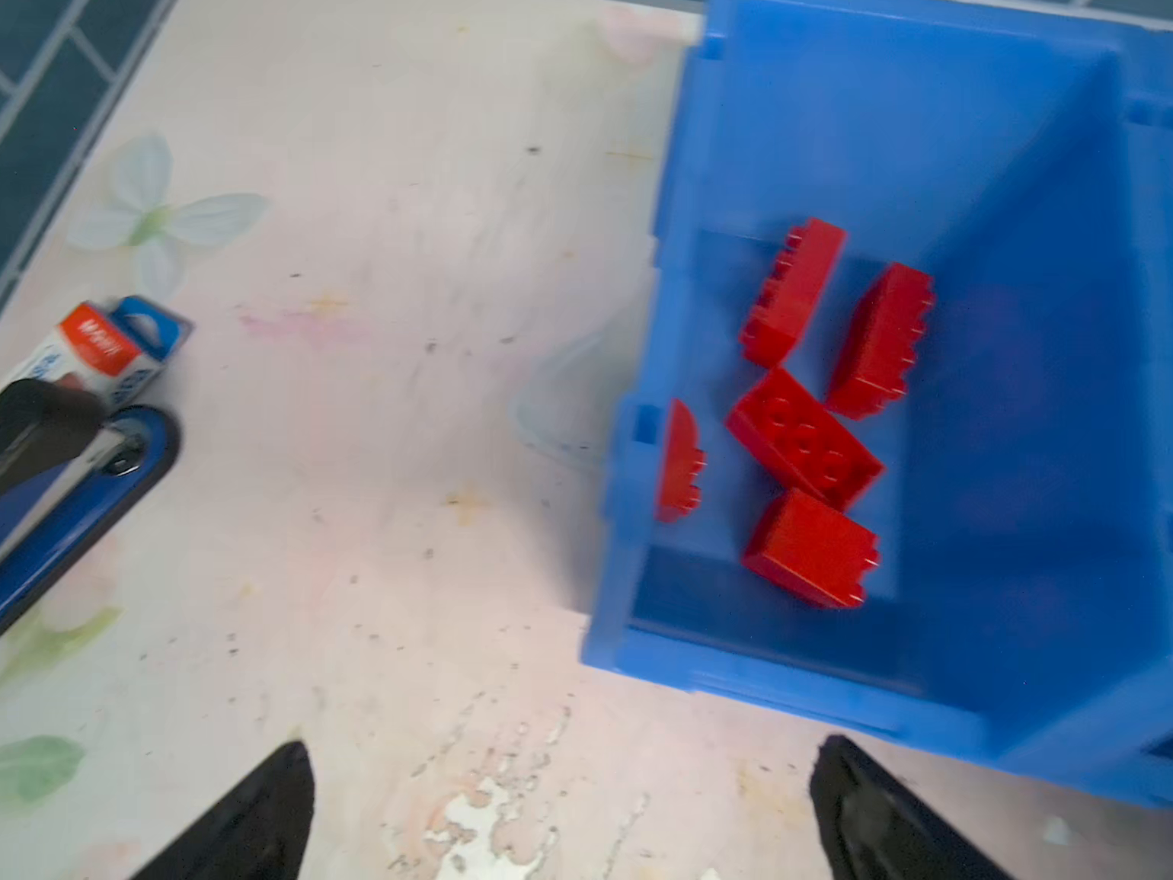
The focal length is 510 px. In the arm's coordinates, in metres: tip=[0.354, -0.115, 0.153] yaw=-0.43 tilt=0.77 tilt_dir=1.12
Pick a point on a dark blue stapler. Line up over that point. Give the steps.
Dark blue stapler: at (49, 465)
Going straight down, the gripper lands at: (559, 673)
Error right in the picture ≈ -0.221 m
Error up in the picture ≈ 0.084 m
Picture right, in the arm's axes = (cos(yaw), sin(yaw)) = (cos(-0.43), sin(-0.43)) = (0.909, -0.417)
Picture up, in the arm's axes = (-sin(yaw), cos(yaw)) = (0.417, 0.909)
Move = error right × picture right + error up × picture up = -0.221 × (0.909, -0.417) + 0.084 × (0.417, 0.909) = (-0.166, 0.169) m
Goal = tip + move = (0.354, -0.115) + (-0.166, 0.169) = (0.188, 0.054) m
Distance to move = √((-0.166)² + 0.169²) = 0.237 m
Lined up already (within 0.02 m)? 0.237 ≥ 0.02, so no
